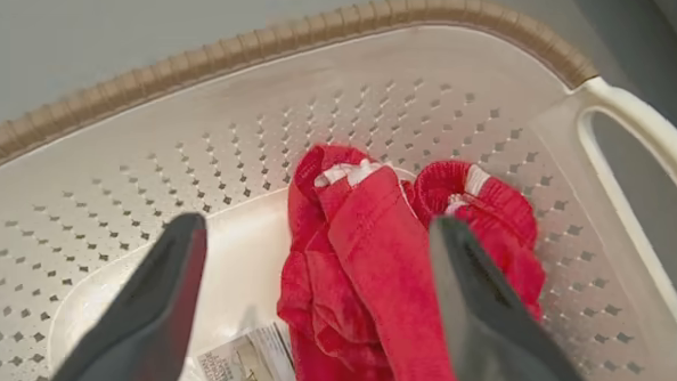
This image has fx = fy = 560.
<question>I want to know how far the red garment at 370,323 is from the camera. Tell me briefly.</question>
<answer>Close to 0.284 m.</answer>
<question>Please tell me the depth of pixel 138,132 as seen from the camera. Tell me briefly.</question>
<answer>That's 0.211 m.</answer>
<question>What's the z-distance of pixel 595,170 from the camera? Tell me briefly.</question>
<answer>Estimated at 0.247 m.</answer>
